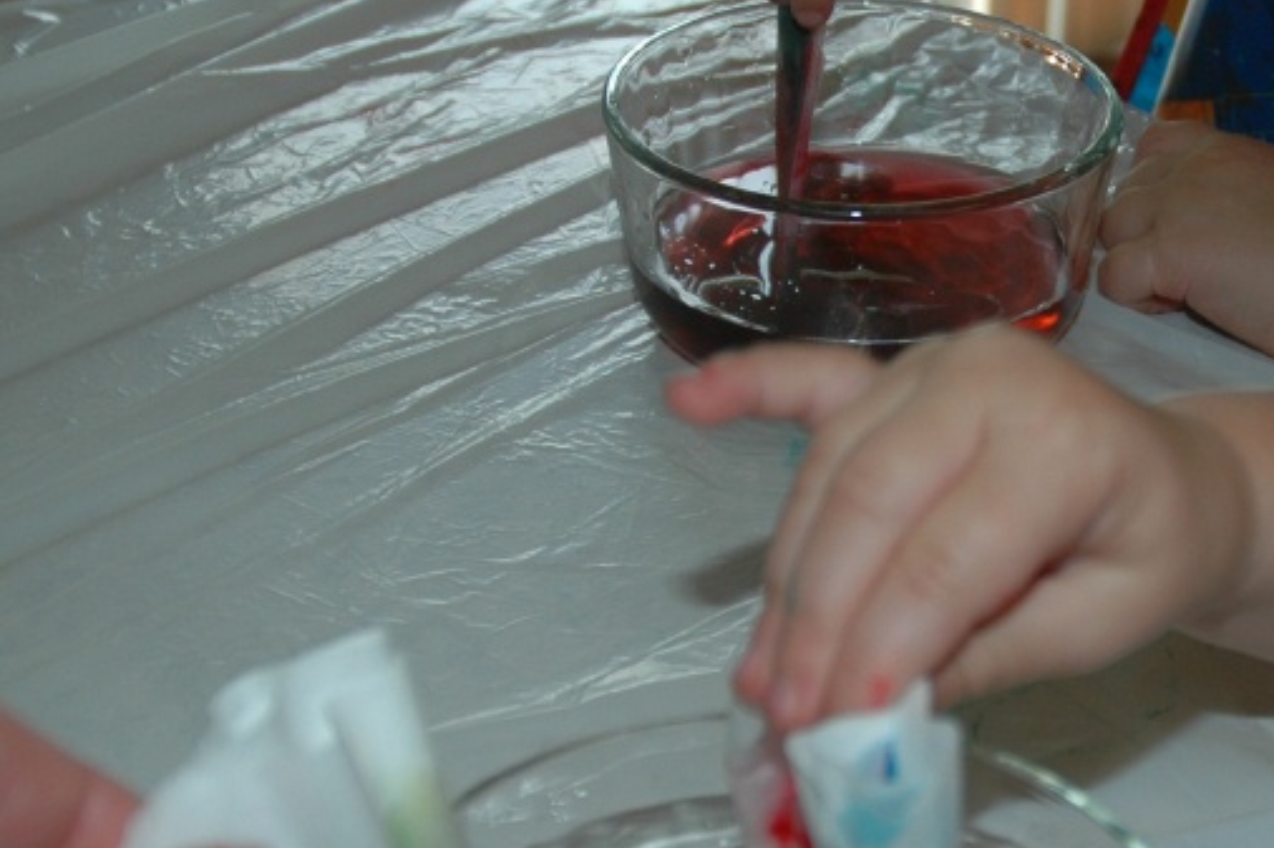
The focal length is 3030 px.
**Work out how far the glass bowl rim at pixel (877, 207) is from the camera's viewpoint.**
About 81.6cm from the camera.

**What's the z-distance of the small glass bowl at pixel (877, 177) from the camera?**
It's about 90.3cm away.

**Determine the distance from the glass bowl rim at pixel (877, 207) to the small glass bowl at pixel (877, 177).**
Just about 9.0cm.

